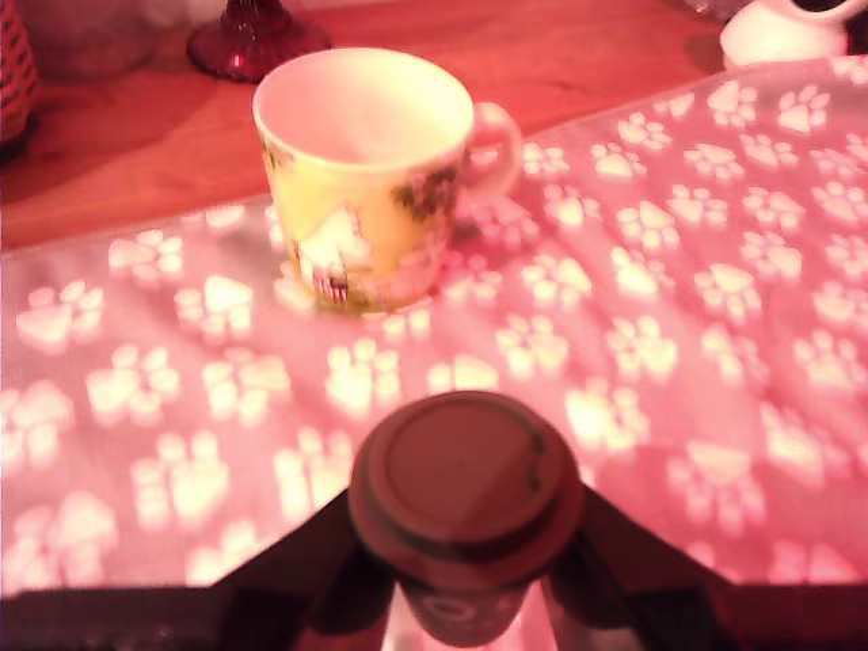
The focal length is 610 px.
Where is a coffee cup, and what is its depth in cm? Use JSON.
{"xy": [364, 178], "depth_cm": 20.5}
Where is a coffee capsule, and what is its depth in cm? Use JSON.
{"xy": [464, 495], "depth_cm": 8.5}
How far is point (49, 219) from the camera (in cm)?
28.9
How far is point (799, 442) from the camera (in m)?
0.24
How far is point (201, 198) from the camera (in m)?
0.31
